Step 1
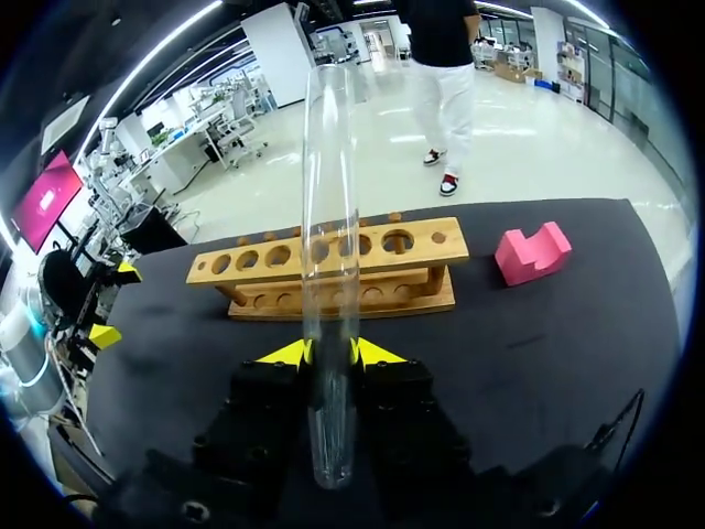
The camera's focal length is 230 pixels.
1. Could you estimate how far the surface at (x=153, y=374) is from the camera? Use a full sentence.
The distance between the camera and the surface at (x=153, y=374) comes out to 22.4 cm.
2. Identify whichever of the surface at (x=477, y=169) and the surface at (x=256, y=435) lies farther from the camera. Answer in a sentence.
Between the surface at (x=477, y=169) and the surface at (x=256, y=435), the more distant from the lens is the surface at (x=477, y=169).
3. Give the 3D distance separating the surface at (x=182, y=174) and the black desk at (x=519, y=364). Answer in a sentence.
A string stretched from the surface at (x=182, y=174) to the black desk at (x=519, y=364) would measure 395.4 cm.
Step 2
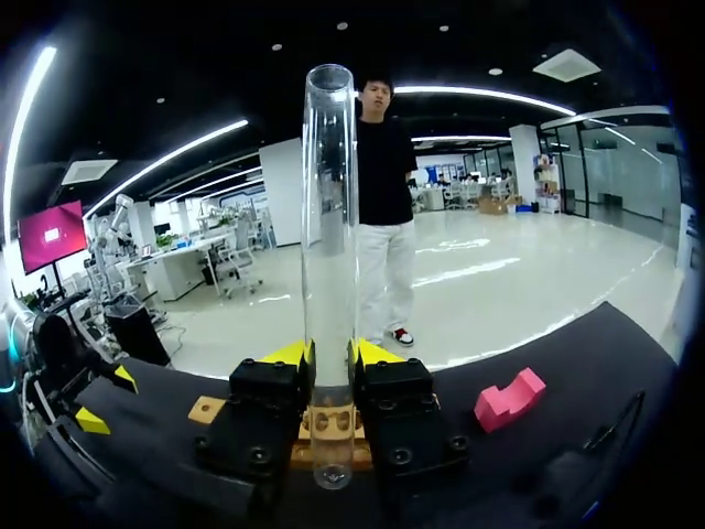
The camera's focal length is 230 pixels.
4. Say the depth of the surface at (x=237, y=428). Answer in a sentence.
From the lens, the surface at (x=237, y=428) is about 5.2 cm away.
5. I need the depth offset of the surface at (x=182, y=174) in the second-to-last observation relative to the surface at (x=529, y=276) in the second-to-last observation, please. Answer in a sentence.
How much farther the surface at (x=182, y=174) in the second-to-last observation is than the surface at (x=529, y=276) in the second-to-last observation from the camera: 266.5 cm.
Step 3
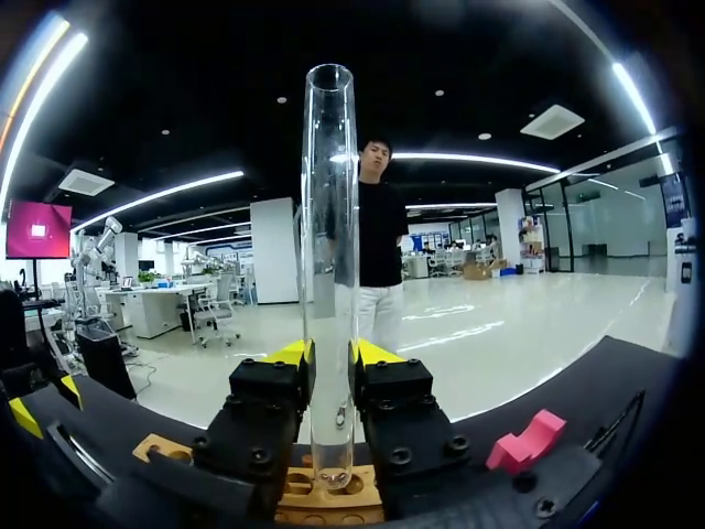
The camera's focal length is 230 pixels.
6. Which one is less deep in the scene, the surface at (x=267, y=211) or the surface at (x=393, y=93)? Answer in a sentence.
Of the surface at (x=267, y=211) and the surface at (x=393, y=93), nearest the camera position is the surface at (x=393, y=93).
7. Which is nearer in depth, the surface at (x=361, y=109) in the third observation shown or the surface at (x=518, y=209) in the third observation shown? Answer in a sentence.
Between the surface at (x=361, y=109) in the third observation shown and the surface at (x=518, y=209) in the third observation shown, the one that comes first in depth is the surface at (x=361, y=109) in the third observation shown.
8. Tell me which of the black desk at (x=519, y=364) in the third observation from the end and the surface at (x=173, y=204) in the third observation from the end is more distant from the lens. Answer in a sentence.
Of the black desk at (x=519, y=364) in the third observation from the end and the surface at (x=173, y=204) in the third observation from the end, the one sitting further away is the surface at (x=173, y=204) in the third observation from the end.
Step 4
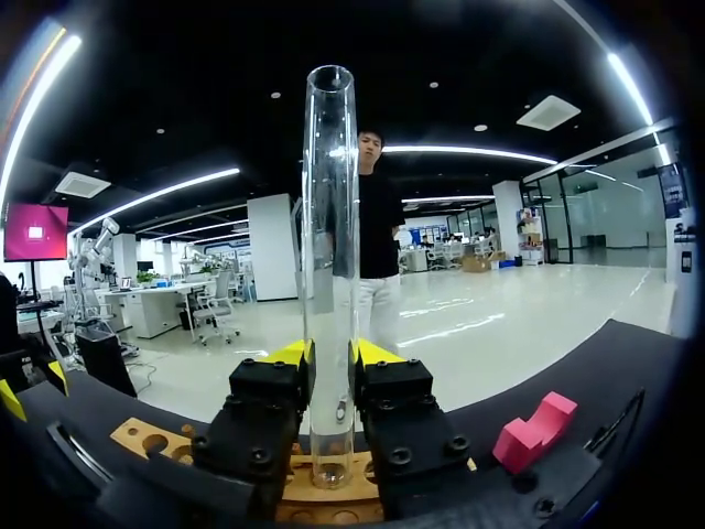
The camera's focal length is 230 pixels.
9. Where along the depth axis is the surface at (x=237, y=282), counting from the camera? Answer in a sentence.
The distance from the camera to the surface at (x=237, y=282) is 497.4 cm.
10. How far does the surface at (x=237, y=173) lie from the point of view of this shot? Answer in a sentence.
The camera sees the surface at (x=237, y=173) at a depth of 369.2 cm.
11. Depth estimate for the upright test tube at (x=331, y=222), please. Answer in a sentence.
The upright test tube at (x=331, y=222) appears at a camera distance of 8.6 cm.
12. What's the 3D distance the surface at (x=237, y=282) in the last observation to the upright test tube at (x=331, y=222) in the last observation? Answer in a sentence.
The vector from the surface at (x=237, y=282) in the last observation to the upright test tube at (x=331, y=222) in the last observation has a length of 544.0 cm.
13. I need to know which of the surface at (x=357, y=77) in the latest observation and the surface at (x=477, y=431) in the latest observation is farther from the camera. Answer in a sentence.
Out of the surface at (x=357, y=77) in the latest observation and the surface at (x=477, y=431) in the latest observation, the one further from the camera is the surface at (x=357, y=77) in the latest observation.
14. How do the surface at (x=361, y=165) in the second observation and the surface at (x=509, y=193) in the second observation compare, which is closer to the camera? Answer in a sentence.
Comparing the surface at (x=361, y=165) in the second observation and the surface at (x=509, y=193) in the second observation, the smaller distance from the camera belongs to the surface at (x=361, y=165) in the second observation.
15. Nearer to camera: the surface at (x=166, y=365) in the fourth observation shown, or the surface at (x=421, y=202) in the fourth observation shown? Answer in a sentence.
Weighing the surface at (x=166, y=365) in the fourth observation shown against the surface at (x=421, y=202) in the fourth observation shown for camera distance, the nearer is the surface at (x=166, y=365) in the fourth observation shown.
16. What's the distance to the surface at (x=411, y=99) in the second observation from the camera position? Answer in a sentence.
The scene depth at the surface at (x=411, y=99) in the second observation is 359.5 cm.
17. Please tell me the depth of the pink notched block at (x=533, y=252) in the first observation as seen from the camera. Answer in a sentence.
In camera coordinates, the pink notched block at (x=533, y=252) in the first observation has a depth of 15.9 cm.
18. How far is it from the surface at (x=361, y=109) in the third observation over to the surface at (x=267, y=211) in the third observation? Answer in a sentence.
Measured in 3D, the distance from the surface at (x=361, y=109) in the third observation to the surface at (x=267, y=211) in the third observation is 313.8 cm.
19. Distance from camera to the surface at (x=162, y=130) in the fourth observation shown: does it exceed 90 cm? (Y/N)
Y
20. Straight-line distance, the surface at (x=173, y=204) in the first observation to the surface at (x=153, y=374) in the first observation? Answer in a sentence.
The surface at (x=173, y=204) in the first observation and the surface at (x=153, y=374) in the first observation sit about 318.9 cm from each other.
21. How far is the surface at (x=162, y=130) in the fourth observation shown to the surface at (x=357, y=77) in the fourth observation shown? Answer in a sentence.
Measured in 3D, the distance from the surface at (x=162, y=130) in the fourth observation shown to the surface at (x=357, y=77) in the fourth observation shown is 253.7 cm.
